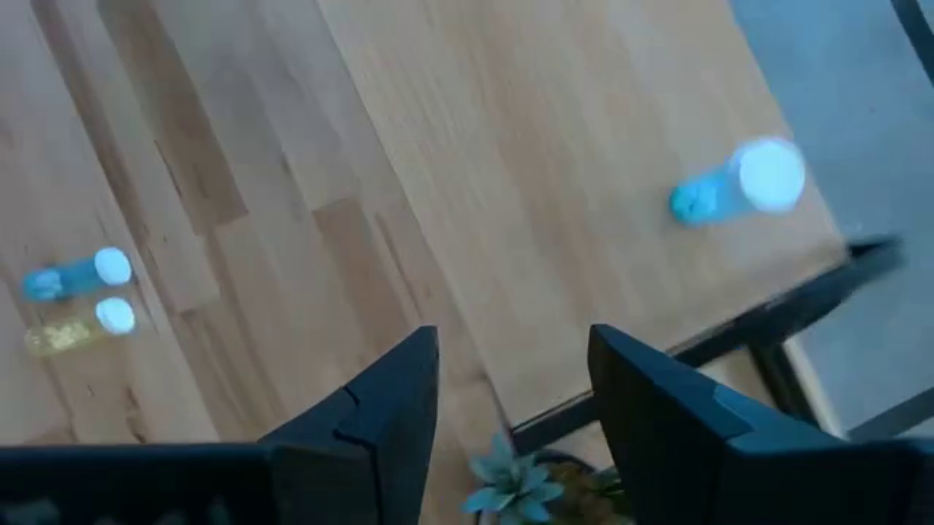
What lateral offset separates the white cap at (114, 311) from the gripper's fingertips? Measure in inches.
left: 10.8 inches
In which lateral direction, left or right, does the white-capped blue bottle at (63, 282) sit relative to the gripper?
left
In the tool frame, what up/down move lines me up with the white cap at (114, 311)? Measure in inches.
down: 3.8 inches
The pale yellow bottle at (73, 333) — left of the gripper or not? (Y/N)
Y
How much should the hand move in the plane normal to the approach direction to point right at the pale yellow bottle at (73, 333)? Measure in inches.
left: 12.4 inches; down: 4.7 inches
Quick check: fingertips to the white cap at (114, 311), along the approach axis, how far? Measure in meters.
approx. 0.210 meters
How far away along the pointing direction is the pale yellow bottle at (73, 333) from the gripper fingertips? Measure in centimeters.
approx. 21.5 centimeters
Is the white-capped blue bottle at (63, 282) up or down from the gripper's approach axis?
down
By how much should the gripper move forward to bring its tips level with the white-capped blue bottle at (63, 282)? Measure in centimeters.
approx. 21.8 centimeters
